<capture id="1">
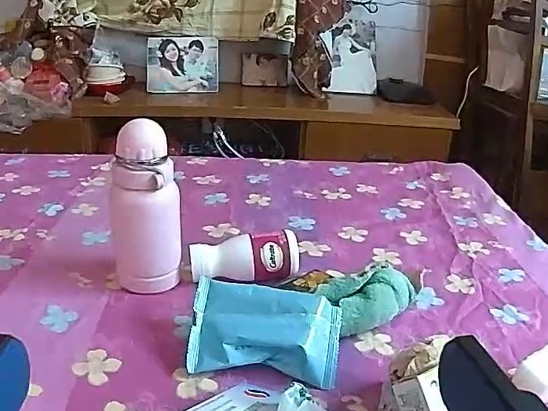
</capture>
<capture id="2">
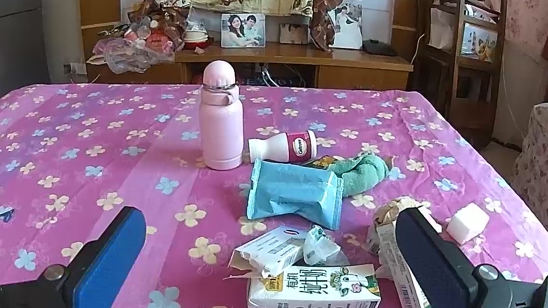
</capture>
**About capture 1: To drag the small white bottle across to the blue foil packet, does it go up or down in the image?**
Down.

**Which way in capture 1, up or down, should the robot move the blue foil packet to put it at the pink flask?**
Up.

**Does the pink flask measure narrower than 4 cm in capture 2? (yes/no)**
No.

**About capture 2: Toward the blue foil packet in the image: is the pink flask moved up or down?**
Down.

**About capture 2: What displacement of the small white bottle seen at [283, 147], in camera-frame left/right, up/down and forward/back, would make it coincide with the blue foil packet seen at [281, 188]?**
Left: 0.8 cm, then down: 4.7 cm, then back: 9.6 cm.

